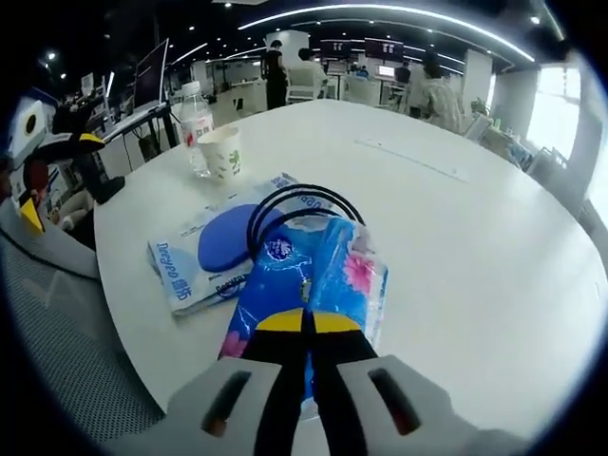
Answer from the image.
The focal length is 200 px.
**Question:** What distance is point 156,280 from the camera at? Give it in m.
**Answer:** Around 0.174 m.

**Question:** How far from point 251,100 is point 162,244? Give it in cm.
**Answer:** 470.1 cm or so.

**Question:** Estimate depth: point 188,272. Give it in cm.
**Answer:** Roughly 17.7 cm from the viewpoint.

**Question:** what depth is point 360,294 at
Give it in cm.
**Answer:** It's roughly 11.5 cm from the lens.

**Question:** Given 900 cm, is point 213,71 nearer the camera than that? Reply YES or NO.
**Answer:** YES

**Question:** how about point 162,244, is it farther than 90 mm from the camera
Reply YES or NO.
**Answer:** YES

